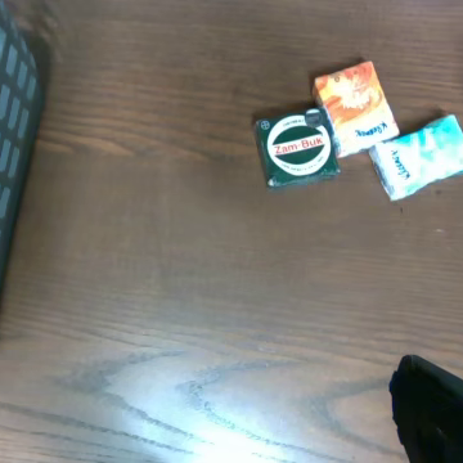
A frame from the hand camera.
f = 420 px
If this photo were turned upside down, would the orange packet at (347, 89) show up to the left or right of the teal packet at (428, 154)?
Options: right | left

right

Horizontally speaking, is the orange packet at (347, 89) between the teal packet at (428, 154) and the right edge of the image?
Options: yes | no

no

